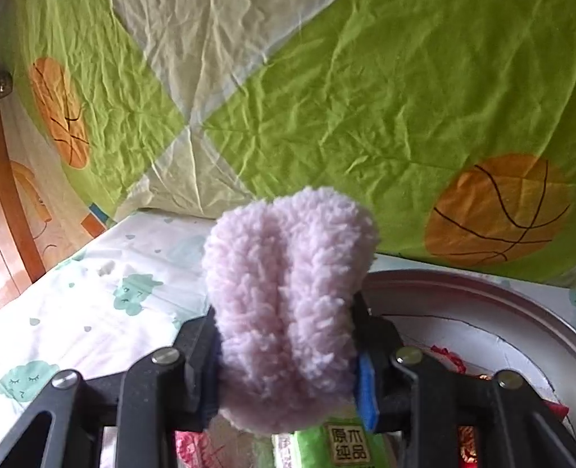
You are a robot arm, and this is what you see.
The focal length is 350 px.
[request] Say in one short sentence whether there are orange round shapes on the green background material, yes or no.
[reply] Yes, there are orange round shapes on the green background material.
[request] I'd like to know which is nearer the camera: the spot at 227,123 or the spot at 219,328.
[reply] the spot at 219,328
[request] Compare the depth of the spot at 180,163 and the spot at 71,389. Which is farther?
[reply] the spot at 180,163
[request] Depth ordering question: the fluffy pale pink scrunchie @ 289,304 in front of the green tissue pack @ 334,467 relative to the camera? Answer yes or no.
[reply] yes
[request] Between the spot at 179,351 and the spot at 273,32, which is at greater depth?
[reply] the spot at 273,32
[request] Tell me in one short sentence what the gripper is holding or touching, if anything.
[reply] The gripper is holding a fluffy pale pink item between its fingers.
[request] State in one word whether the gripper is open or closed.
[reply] Open
